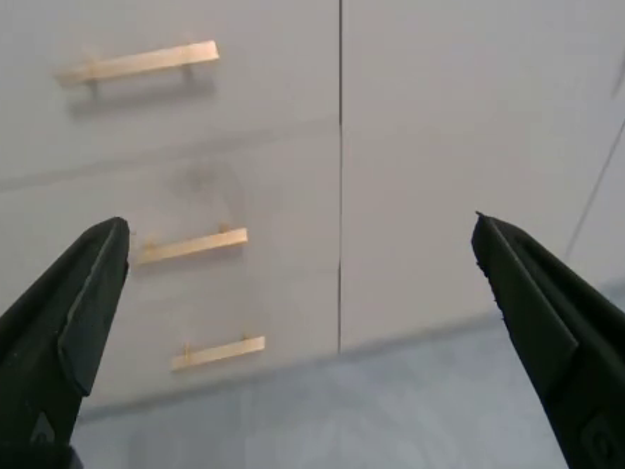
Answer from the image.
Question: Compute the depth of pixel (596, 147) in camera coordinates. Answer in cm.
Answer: 70.1cm.

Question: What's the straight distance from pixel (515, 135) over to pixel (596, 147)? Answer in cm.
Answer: 14.9cm.

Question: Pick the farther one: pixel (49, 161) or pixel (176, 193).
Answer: Pixel (176, 193).

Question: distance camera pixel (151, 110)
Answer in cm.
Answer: 45.6cm.

